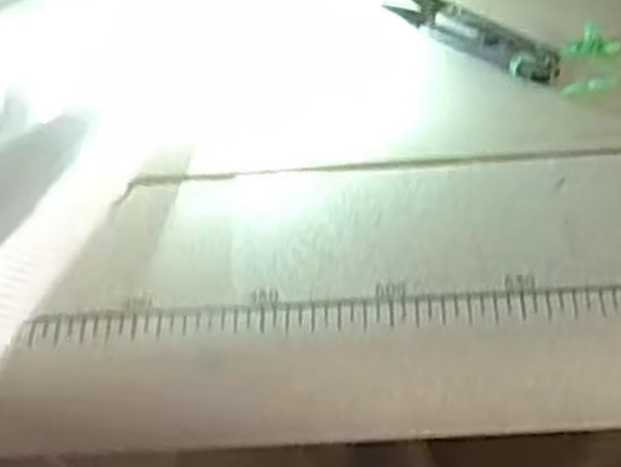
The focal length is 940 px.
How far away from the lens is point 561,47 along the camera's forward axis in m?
0.420

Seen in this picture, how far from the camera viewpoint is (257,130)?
42.1cm

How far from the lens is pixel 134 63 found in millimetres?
423

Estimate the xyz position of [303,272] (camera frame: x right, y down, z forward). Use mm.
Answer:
(-2, 15, 375)

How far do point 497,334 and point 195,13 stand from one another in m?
0.209

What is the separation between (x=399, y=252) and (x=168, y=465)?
27.29 inches

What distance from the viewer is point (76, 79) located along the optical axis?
0.410 metres

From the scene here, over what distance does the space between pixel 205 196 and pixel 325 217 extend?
0.173ft

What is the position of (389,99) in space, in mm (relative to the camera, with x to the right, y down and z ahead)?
(36, -61, 423)

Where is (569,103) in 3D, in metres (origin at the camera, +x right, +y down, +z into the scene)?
(0.114, -0.057, 0.406)

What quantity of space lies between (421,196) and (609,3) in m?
0.138

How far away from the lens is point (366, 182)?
0.398 metres

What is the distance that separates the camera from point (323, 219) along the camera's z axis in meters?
0.388

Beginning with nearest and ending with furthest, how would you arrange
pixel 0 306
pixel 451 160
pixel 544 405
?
1. pixel 0 306
2. pixel 544 405
3. pixel 451 160

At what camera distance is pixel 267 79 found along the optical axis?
43.1 centimetres

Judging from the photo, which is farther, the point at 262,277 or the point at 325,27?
the point at 325,27

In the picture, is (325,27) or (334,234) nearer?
(334,234)

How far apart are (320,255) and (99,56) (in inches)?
5.39

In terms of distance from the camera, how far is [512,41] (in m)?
0.426

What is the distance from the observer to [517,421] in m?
0.353

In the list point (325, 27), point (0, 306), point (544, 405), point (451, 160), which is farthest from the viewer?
point (325, 27)

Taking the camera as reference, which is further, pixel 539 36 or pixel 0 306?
pixel 539 36

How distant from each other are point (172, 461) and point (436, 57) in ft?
2.246
